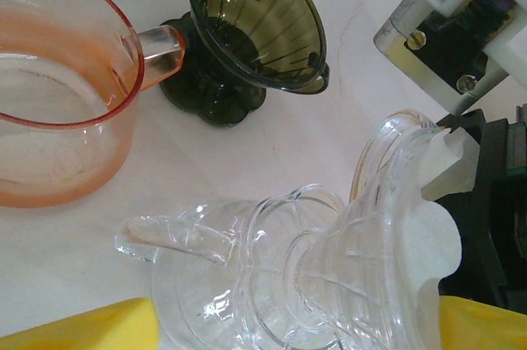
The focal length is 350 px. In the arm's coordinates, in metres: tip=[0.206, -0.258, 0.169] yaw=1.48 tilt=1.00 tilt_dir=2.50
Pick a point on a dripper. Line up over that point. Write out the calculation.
Dripper: at (251, 29)
Where the gripper would land: (127, 315)
Gap right in the picture ~ 0.050 m
Gap up in the picture ~ 0.211 m
Picture right, in the arm's axes = (cos(yaw), sin(yaw)) = (cos(1.48), sin(1.48)) = (0.091, 0.996)
Picture up, in the arm's axes = (-sin(yaw), cos(yaw)) = (-0.996, 0.091)
Move = gap right * picture right + gap up * picture up = 0.050 * (0.091, 0.996) + 0.211 * (-0.996, 0.091) = (-0.206, 0.069) m
New position = tip + move = (0.206, -0.258) + (-0.206, 0.069) = (0.000, -0.189) m
Distance to move = sqrt((-0.206)**2 + 0.069**2) = 0.217 m
Lined up before moving (within 0.02 m)? 0.217 >= 0.02, so no
